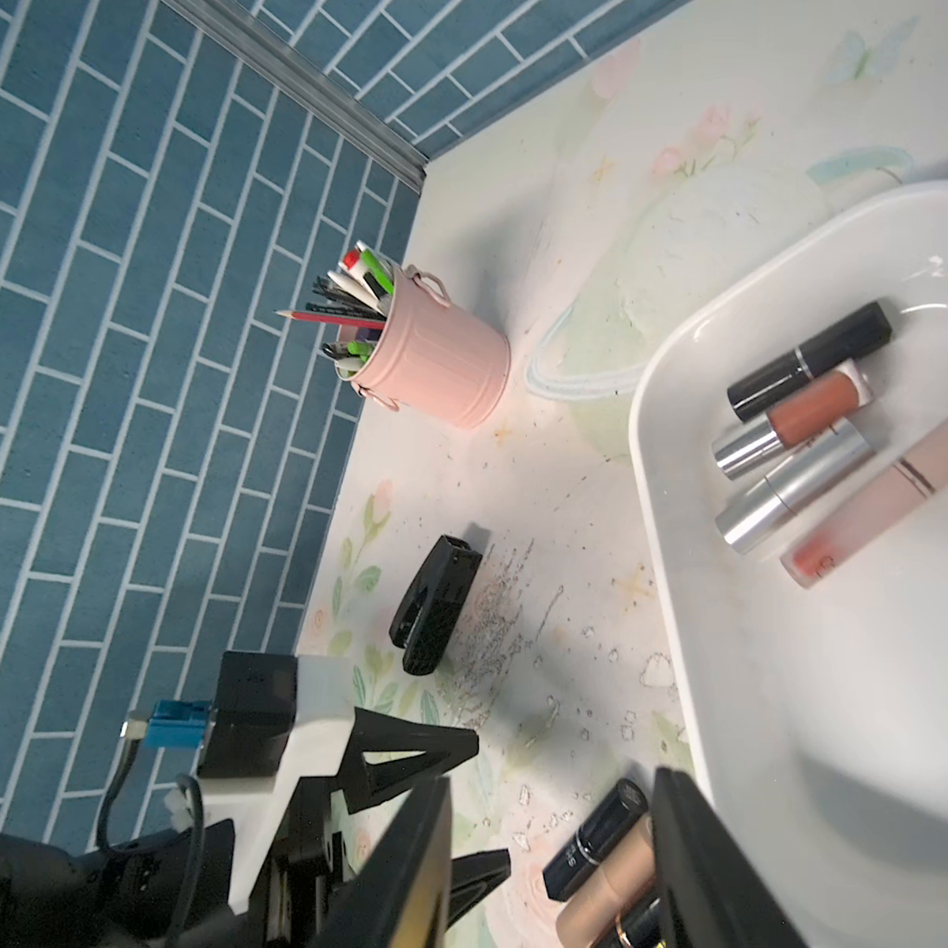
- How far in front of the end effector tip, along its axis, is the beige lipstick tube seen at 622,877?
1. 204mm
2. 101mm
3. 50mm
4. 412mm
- 2
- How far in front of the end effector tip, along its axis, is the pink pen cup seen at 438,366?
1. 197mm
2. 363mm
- 2
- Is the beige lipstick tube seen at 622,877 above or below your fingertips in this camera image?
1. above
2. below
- 2
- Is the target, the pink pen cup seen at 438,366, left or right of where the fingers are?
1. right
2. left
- 2
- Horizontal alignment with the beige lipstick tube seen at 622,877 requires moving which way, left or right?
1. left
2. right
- 2
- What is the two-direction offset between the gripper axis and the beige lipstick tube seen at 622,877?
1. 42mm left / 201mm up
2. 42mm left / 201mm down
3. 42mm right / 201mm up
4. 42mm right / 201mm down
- 4
